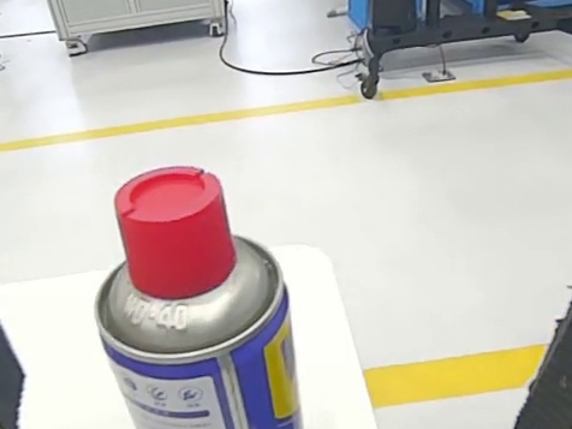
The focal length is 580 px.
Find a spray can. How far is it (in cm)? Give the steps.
Location: (204, 405)
Opposite edges: (119, 390), (296, 368)
Size in the image = √((296 - 119)² + (390 - 368)²) = 178 px
Actual size ≈ 5.7 cm
Distance = focal length × actual size / size in the image = 580 × 5.7 / 178 = 18.6 cm
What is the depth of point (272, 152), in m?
2.070
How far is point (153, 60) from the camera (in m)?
3.116
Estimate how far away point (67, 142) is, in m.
2.339
